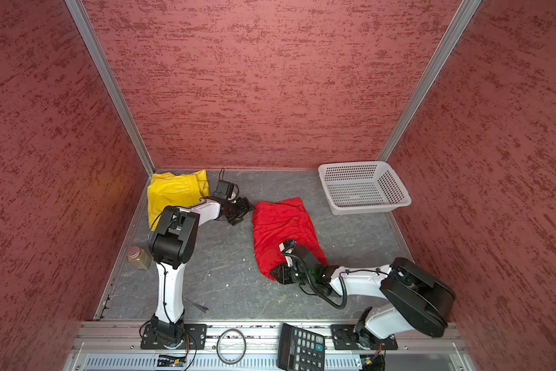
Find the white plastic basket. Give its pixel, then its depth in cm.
(350, 188), 115.9 cm
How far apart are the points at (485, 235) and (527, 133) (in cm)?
29.1
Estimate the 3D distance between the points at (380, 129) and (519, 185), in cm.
57.2
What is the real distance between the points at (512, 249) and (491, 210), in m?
0.113
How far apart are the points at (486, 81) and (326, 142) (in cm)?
56.5
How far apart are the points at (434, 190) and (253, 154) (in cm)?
77.2
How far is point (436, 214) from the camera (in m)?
0.868
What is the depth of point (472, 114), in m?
0.731
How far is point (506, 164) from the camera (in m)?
0.628
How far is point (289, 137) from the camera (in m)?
1.107
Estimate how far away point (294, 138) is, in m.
1.120
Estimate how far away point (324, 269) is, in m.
0.711
